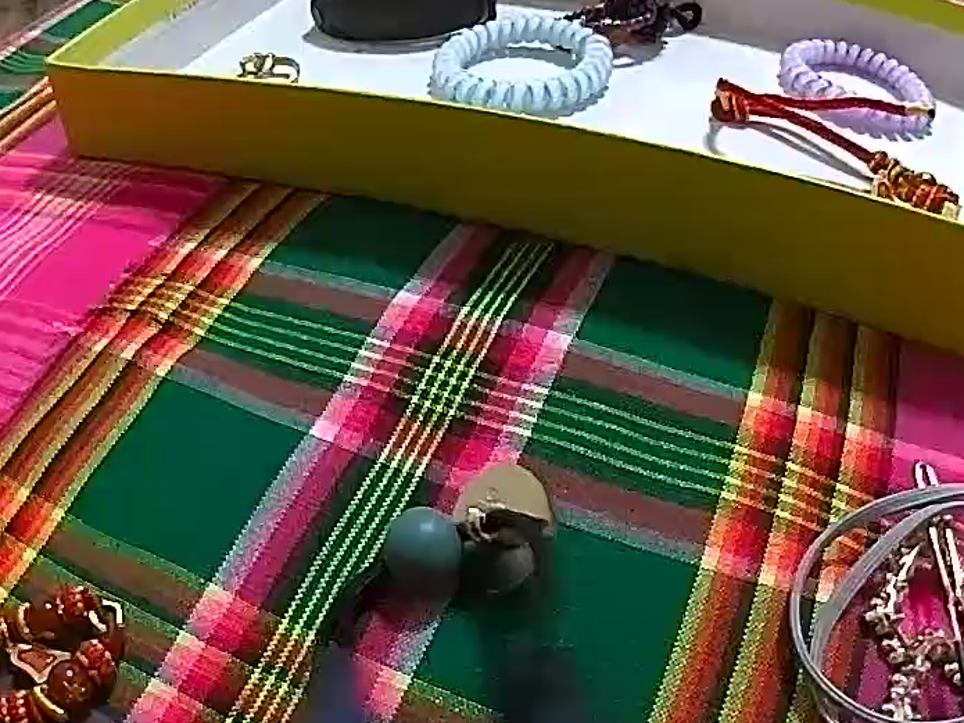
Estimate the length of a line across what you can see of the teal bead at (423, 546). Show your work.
Actual size ≈ 1.4 cm
Edge pixels: (416, 593), (429, 508)
Size in pixels = sqrt((429 - 416)^2 + (593 - 508)^2) = 86 px
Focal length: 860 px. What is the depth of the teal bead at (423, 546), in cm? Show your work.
Depth = focal length * actual size / size in pixels = 860 * 1.4 / 86 = 14.0 cm
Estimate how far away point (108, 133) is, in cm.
22.6
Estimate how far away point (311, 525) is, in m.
0.150
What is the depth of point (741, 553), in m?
0.139
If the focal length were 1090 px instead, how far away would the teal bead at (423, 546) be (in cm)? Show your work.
Depth = focal length * actual size / size in pixels = 1090 * 1.4 / 86 = 17.7 cm
